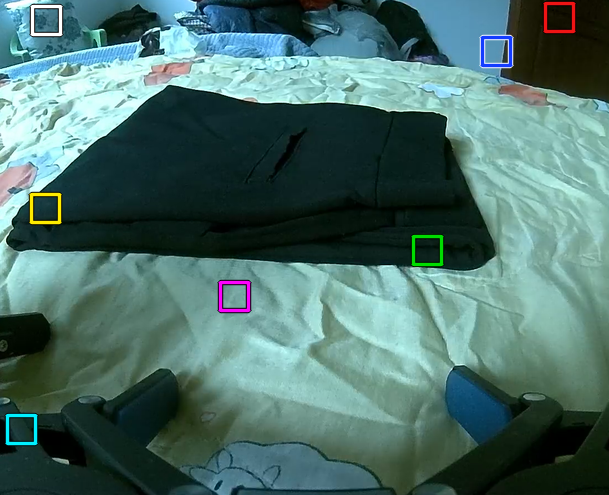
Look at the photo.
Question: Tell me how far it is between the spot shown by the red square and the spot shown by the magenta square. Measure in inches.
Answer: 97.9 in

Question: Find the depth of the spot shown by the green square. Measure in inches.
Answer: 7.8 in

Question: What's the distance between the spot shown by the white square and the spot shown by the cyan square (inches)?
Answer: 101.0 in

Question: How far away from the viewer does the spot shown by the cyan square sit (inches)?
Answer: 2.4 in

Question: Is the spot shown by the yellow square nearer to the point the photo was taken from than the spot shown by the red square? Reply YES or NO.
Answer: YES

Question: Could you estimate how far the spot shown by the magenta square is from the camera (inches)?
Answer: 7.1 in

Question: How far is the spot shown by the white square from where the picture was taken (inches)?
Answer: 68.5 in

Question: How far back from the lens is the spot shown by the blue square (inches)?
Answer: 79.1 in

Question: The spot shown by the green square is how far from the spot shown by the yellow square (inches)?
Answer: 8.7 in

